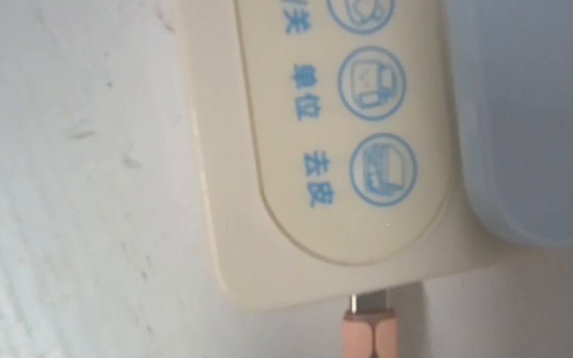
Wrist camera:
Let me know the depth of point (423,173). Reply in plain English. About 7.8 cm.
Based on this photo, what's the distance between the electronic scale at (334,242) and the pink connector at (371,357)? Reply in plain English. Approximately 2.4 cm.
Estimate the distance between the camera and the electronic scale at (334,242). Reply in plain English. 7.7 cm or so.
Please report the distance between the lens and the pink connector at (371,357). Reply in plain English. The depth is 8.2 cm.
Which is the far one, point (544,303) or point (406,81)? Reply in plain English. Looks like point (544,303).
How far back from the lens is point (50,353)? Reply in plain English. 9.2 cm.
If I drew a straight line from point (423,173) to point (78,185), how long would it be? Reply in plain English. Straight line: 6.6 cm.
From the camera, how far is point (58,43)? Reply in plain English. Estimated at 9.1 cm.
